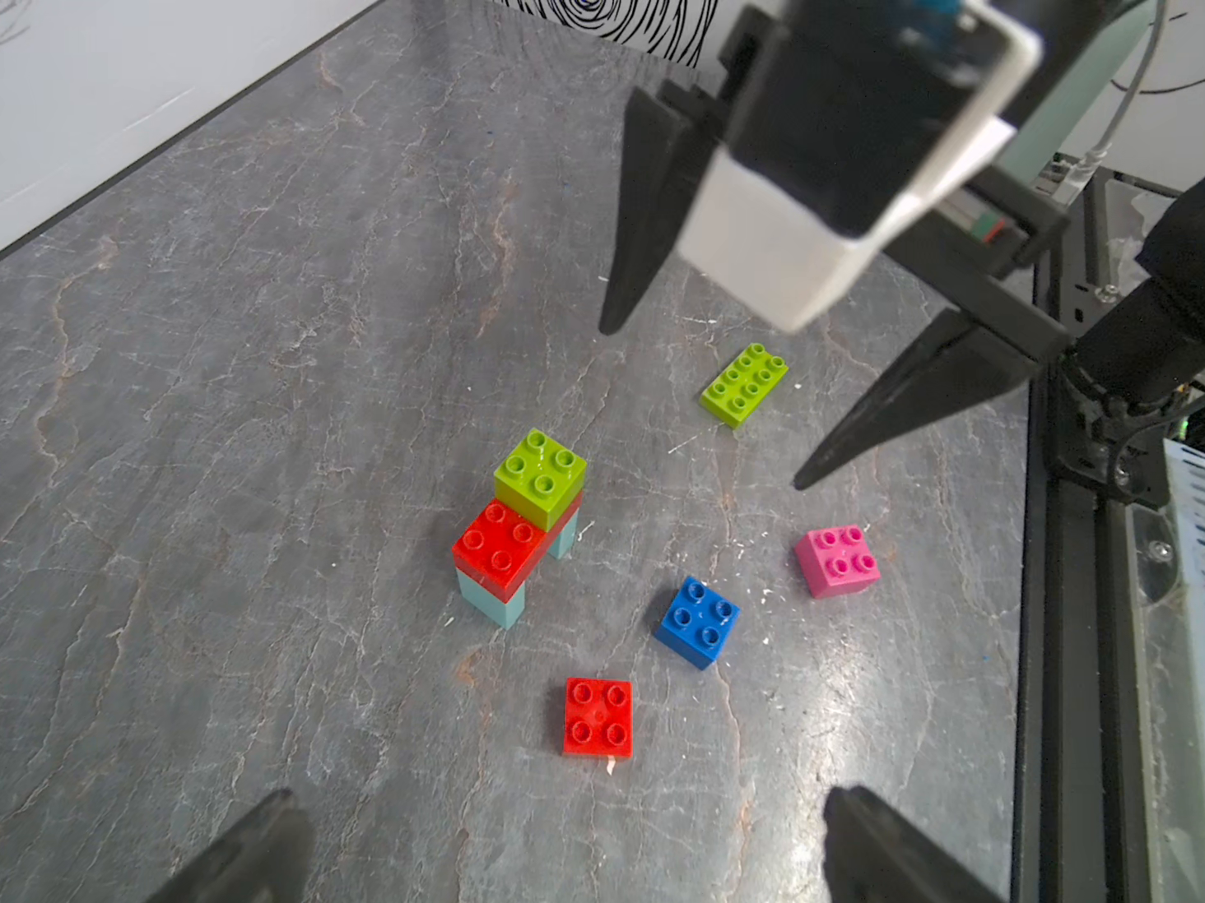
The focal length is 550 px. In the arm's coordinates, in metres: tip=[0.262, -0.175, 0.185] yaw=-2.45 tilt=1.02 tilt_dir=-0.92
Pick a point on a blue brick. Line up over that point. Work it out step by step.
Blue brick: at (699, 622)
Spot straight below the gripper: (537, 838)
Error right in the image: about 0.080 m
Error up in the image: about 0.090 m
Image right, in the arm's axes = (cos(yaw), sin(yaw)) = (cos(-2.45), sin(-2.45)) = (-0.770, -0.638)
Image up, in the arm's axes = (-sin(yaw), cos(yaw)) = (0.638, -0.770)
Move = error right * image right + error up * image up = 0.080 * (-0.770, -0.638) + 0.090 * (0.638, -0.770) = (-0.004, -0.120) m
Goal = tip + move = (0.262, -0.175) + (-0.004, -0.120) = (0.258, -0.295) m
Length of the move = sqrt((-0.004)^2 + (-0.120)^2) = 0.120 m
Already lined up (within 0.02 m)? 0.120 >= 0.02, so no
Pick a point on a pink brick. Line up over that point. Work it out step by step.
Pink brick: at (836, 560)
Spot straight below the gripper: (537, 838)
Error right in the image: about 0.160 m
Error up in the image: about 0.124 m
Image right, in the arm's axes = (cos(yaw), sin(yaw)) = (cos(-2.45), sin(-2.45)) = (-0.770, -0.638)
Image up, in the arm's axes = (-sin(yaw), cos(yaw)) = (0.638, -0.770)
Move = error right * image right + error up * image up = 0.160 * (-0.770, -0.638) + 0.124 * (0.638, -0.770) = (-0.044, -0.198) m
Goal = tip + move = (0.262, -0.175) + (-0.044, -0.198) = (0.218, -0.373) m
Length of the move = sqrt((-0.044)^2 + (-0.198)^2) = 0.203 m
Already lined up (within 0.02 m)? 0.203 >= 0.02, so no
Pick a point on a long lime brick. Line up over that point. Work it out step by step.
Long lime brick: at (754, 375)
Spot straight below the gripper: (537, 838)
Error right in the image: about 0.142 m
Error up in the image: about 0.259 m
Image right, in the arm's axes = (cos(yaw), sin(yaw)) = (cos(-2.45), sin(-2.45)) = (-0.770, -0.638)
Image up, in the arm's axes = (-sin(yaw), cos(yaw)) = (0.638, -0.770)
Move = error right * image right + error up * image up = 0.142 * (-0.770, -0.638) + 0.259 * (0.638, -0.770) = (0.056, -0.290) m
Goal = tip + move = (0.262, -0.175) + (0.056, -0.290) = (0.318, -0.465) m
Length of the move = sqrt(0.056^2 + (-0.290)^2) = 0.295 m
Already lined up (within 0.02 m)? 0.295 >= 0.02, so no
